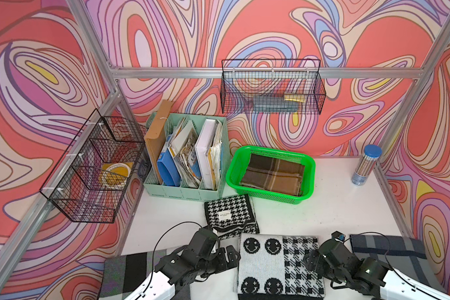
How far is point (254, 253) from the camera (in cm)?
85.9
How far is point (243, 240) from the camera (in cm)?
89.0
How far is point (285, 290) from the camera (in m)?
0.78
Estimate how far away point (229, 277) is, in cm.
86.2
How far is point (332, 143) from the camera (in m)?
1.20
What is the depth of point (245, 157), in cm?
113.9
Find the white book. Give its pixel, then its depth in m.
(209, 144), 0.906 m
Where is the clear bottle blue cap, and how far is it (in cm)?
(372, 152), 98.1 cm
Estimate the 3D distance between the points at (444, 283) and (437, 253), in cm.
10.2
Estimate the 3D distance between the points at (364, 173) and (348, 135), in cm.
22.1
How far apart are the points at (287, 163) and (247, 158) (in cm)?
19.3
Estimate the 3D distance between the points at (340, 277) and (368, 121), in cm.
76.6
